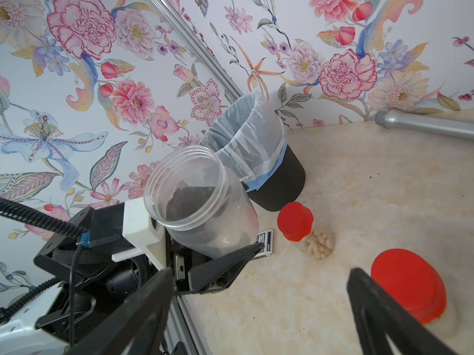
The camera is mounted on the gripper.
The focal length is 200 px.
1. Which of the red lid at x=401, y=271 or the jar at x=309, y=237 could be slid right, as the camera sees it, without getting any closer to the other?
the red lid
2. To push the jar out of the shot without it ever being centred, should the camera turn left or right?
left
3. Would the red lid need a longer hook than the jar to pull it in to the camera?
no
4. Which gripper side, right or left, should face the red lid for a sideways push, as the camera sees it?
right
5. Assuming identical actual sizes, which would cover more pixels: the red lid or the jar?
the red lid
